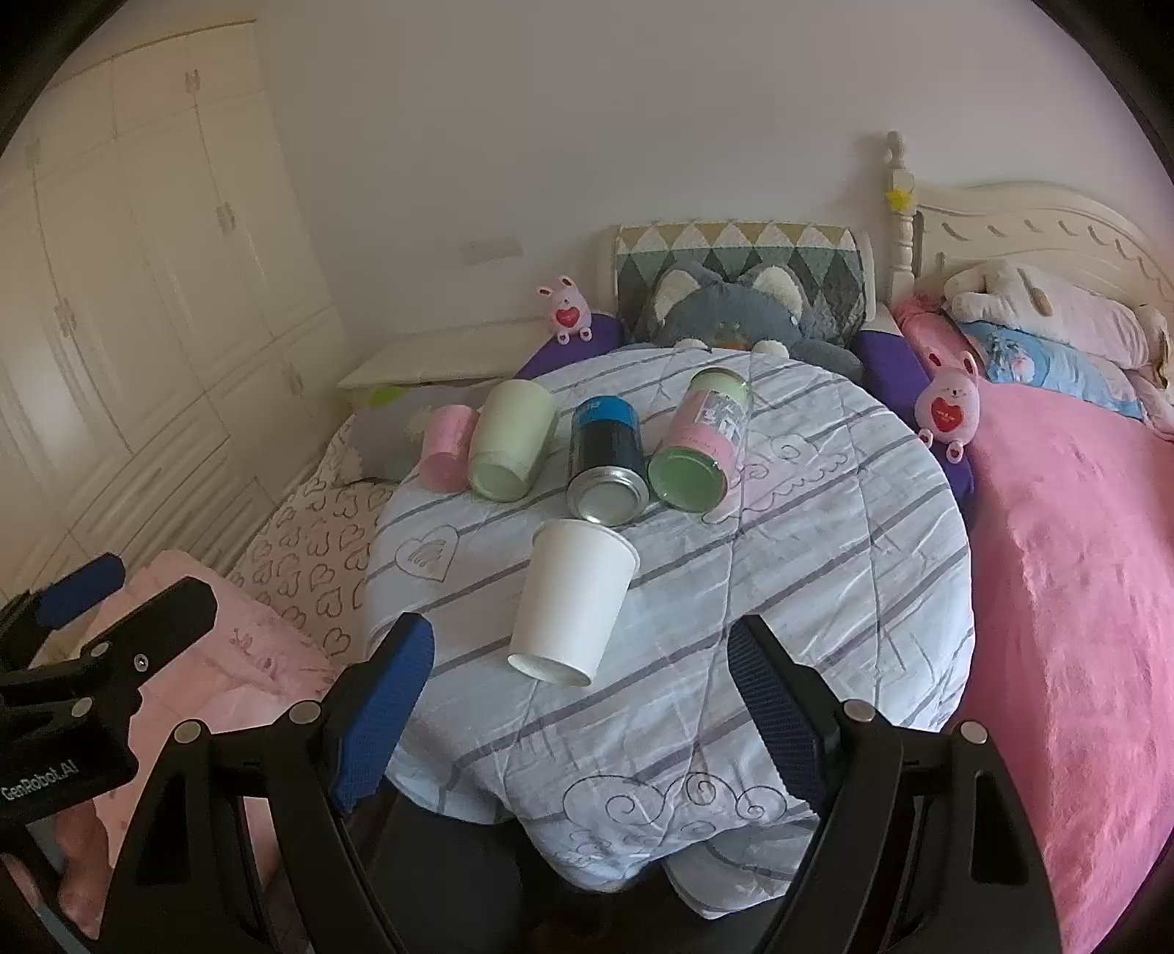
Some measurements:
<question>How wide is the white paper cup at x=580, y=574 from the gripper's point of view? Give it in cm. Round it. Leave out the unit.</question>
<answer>6</answer>
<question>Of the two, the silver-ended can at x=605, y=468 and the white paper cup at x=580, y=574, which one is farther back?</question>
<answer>silver-ended can</answer>
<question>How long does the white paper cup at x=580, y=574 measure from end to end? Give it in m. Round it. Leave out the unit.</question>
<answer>0.10</answer>
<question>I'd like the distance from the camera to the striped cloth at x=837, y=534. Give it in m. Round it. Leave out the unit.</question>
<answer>0.31</answer>
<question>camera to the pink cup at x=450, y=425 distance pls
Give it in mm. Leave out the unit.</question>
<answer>433</answer>
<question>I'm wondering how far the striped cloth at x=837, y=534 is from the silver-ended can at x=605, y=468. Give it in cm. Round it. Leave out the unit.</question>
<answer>19</answer>
